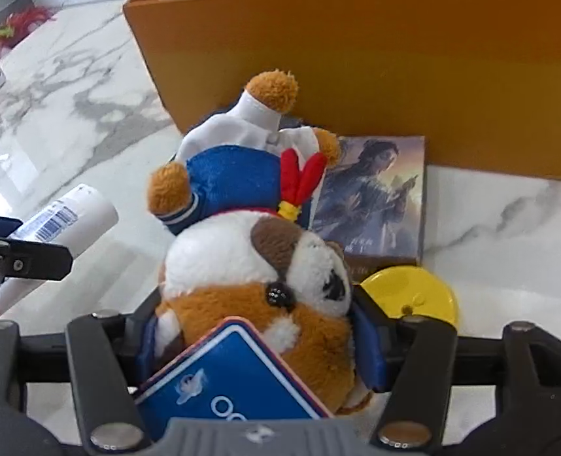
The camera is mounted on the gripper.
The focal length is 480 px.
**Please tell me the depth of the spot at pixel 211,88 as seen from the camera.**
31.4 centimeters

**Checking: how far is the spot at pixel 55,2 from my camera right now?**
209.9 centimeters

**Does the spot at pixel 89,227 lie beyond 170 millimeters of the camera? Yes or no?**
yes

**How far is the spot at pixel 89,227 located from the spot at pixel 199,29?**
13.5 centimeters

